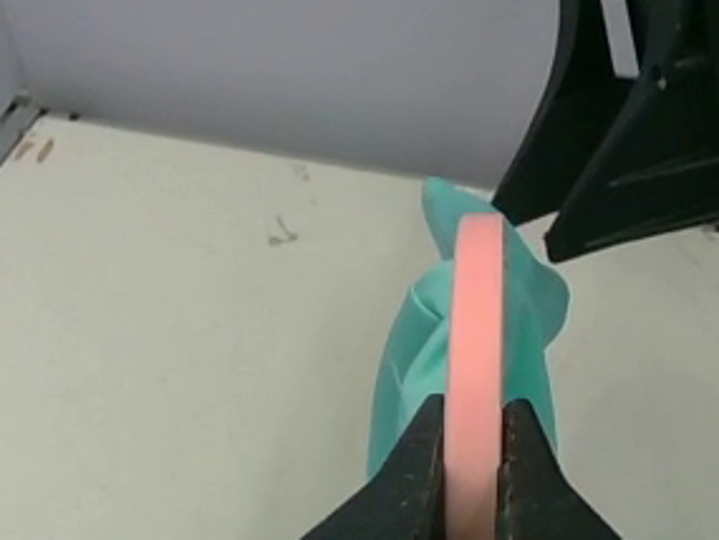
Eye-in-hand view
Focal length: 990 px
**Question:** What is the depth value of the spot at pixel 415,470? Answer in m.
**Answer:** 0.105 meters.

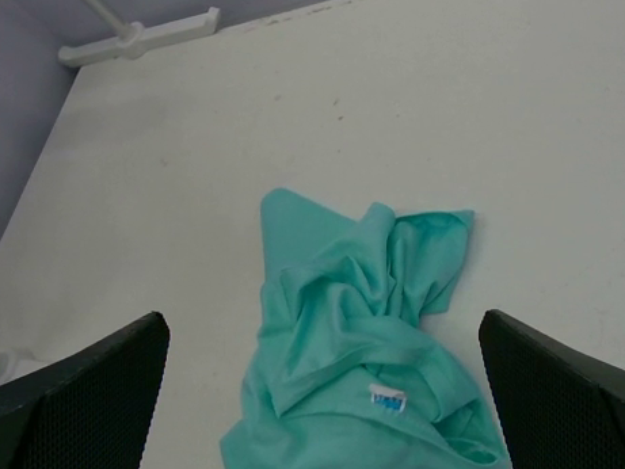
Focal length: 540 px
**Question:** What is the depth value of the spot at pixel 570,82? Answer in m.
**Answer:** 0.502 meters.

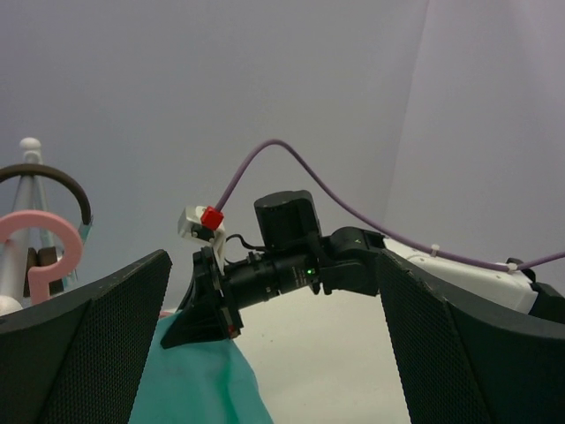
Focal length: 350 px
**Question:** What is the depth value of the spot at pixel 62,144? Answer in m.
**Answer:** 0.674 meters.

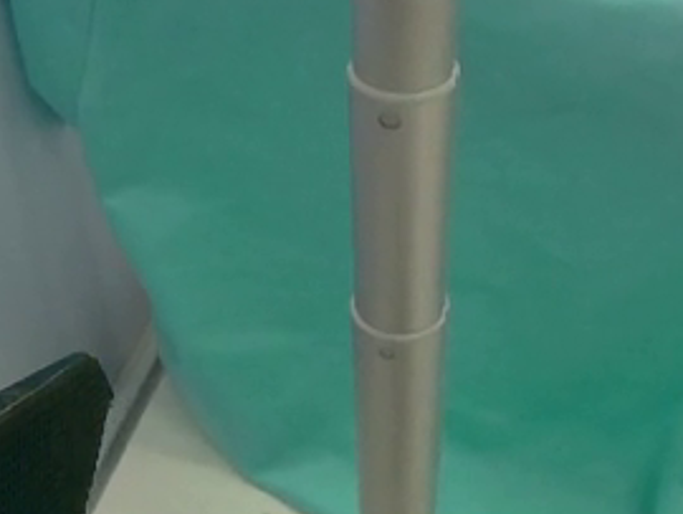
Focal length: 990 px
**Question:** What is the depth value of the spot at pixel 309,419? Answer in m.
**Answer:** 0.480 meters.

